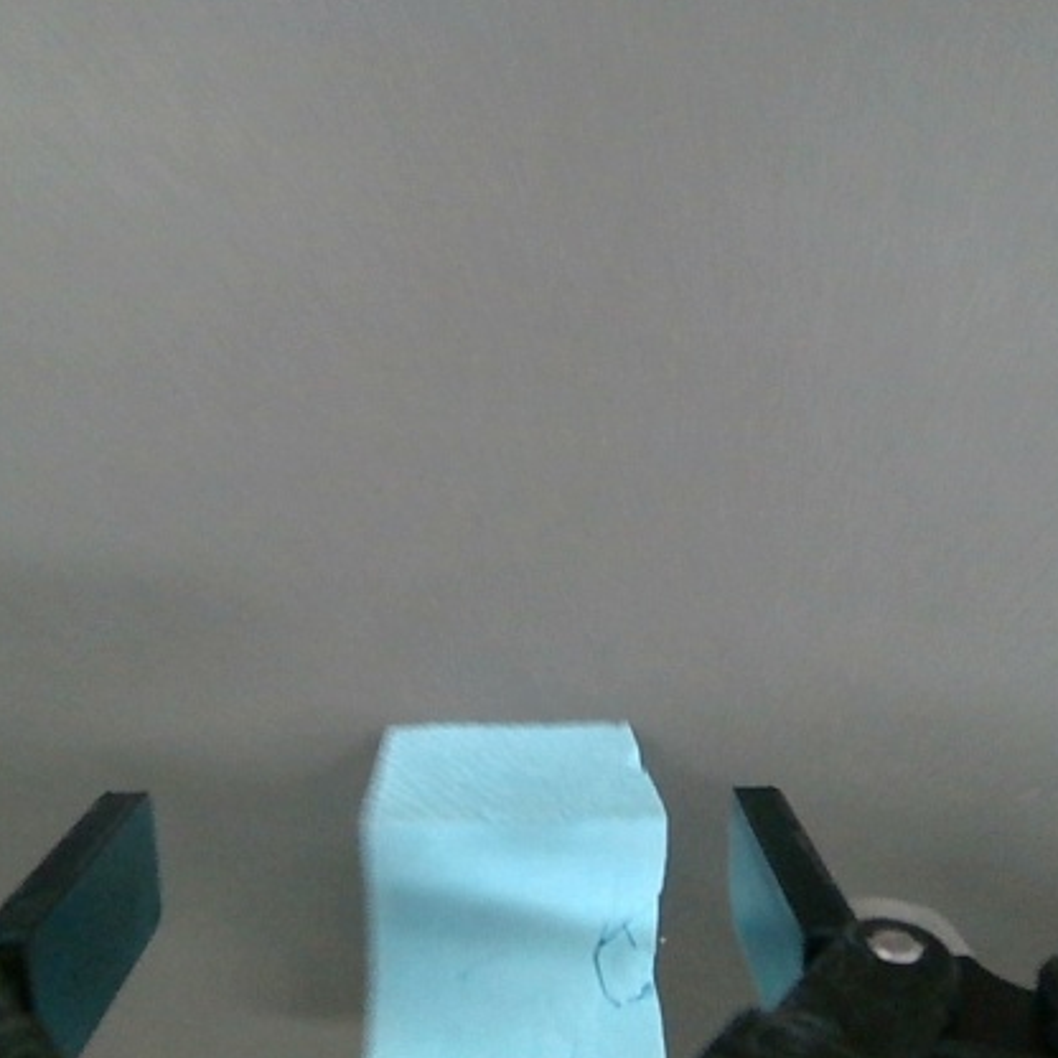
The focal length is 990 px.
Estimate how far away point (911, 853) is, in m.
0.24
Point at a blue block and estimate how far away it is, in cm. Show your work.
Pixel: (509, 838)
Edge pixels: (370, 901), (657, 901)
Size in the image = 657 - 370 = 287 px
Physical size ≈ 5.9 cm
Distance = focal length * physical size / size in the image = 990 * 5.9 / 287 = 20.4 cm
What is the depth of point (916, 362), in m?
0.24
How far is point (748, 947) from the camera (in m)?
0.14
